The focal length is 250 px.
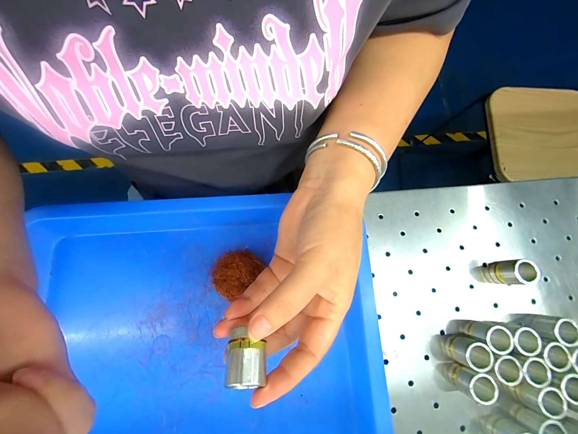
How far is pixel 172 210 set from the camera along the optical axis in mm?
251

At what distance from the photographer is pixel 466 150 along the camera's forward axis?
102.7 centimetres

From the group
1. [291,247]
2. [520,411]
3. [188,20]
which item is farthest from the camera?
[520,411]

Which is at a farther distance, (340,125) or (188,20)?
(340,125)

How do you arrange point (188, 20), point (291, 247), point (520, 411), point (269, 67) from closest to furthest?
point (188, 20) < point (269, 67) < point (291, 247) < point (520, 411)

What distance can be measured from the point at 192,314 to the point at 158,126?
0.17 metres

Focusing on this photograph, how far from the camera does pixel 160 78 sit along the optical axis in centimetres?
15.8

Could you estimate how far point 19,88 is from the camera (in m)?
0.14

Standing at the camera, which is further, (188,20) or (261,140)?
(261,140)

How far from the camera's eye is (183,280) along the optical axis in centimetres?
24.8

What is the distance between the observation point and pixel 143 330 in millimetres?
234

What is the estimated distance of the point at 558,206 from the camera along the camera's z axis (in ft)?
0.91

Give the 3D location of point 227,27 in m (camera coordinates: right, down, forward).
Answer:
(-0.035, -0.108, 0.145)

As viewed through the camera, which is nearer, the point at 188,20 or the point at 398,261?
the point at 188,20

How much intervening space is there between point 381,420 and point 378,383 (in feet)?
0.09

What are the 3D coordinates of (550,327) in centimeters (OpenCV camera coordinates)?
(23.2, 9.8, 22.6)

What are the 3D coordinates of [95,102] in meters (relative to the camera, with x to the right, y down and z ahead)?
(-0.121, -0.072, 0.159)

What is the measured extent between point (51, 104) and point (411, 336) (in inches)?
13.07

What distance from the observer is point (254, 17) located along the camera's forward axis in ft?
0.47

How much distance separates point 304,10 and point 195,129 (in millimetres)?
103

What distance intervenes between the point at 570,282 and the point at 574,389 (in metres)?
0.10

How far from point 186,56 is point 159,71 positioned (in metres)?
0.02

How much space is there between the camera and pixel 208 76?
0.515ft
